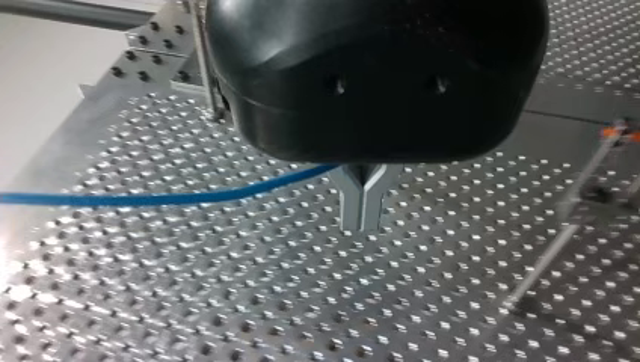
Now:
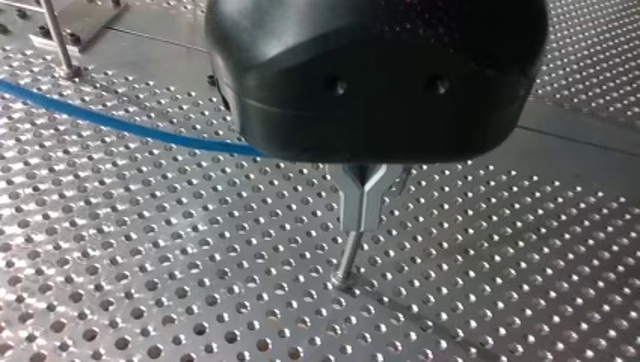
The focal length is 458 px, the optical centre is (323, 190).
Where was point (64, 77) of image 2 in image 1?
[210, 119]
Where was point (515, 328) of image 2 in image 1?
out of view
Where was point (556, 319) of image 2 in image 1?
out of view
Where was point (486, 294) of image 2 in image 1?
out of view
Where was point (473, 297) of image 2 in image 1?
out of view
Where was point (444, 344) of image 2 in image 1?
out of view
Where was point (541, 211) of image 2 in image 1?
out of view
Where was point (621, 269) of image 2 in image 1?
out of view
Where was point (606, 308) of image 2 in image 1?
out of view
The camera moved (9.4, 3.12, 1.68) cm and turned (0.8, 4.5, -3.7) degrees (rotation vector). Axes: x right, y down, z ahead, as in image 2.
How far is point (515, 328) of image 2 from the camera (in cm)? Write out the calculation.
Same point in image 1: out of view, so can't triangulate
Estimated depth ≈ 31.5 cm
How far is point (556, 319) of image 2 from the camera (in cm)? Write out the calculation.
Same point in image 1: out of view, so can't triangulate
Estimated depth ≈ 32.6 cm
